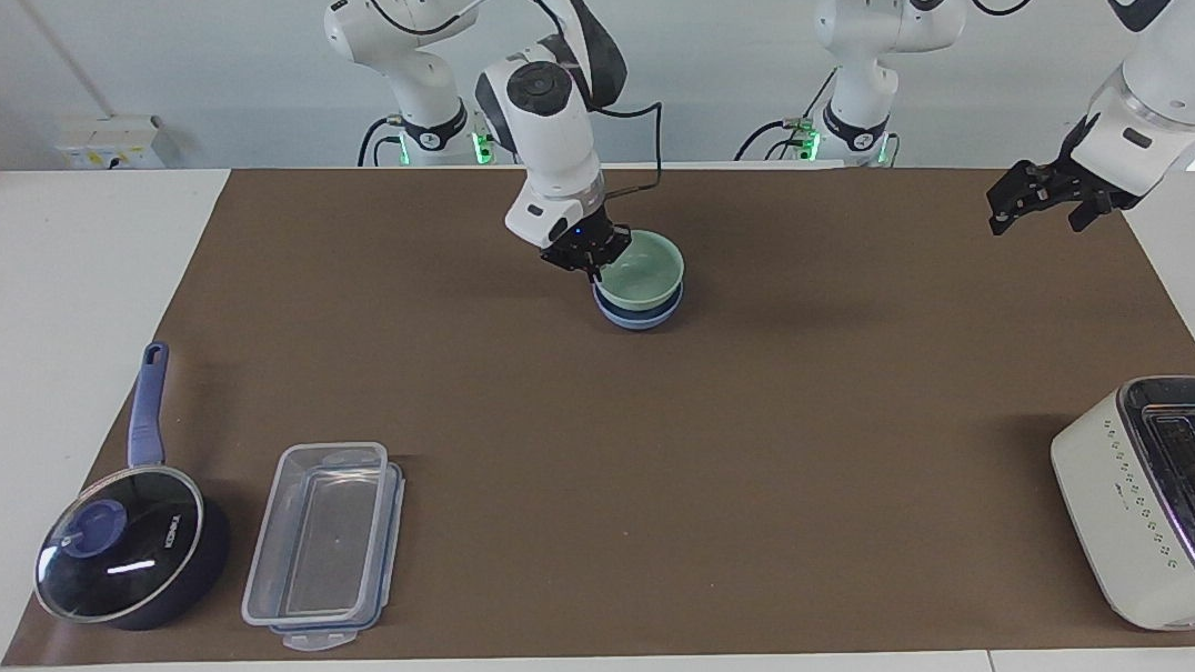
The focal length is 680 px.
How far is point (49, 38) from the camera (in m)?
1.650
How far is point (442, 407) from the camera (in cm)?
96.5
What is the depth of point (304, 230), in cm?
114.7
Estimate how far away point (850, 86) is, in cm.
123.1
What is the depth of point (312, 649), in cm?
78.0
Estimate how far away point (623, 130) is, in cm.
196.3
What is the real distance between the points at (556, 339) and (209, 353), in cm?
50.7
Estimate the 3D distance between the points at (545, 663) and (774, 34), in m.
1.523
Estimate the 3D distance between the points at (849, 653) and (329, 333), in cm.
83.1
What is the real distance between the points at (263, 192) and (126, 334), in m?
0.319
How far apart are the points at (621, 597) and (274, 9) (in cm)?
157.1
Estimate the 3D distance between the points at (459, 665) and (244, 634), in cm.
25.3
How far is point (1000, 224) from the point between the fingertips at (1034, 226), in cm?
5.4
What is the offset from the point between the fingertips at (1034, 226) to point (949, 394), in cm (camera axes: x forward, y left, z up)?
24.4, -1.5, -21.8
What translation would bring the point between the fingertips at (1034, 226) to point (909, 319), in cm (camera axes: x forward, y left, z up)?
31.9, 1.5, -11.1
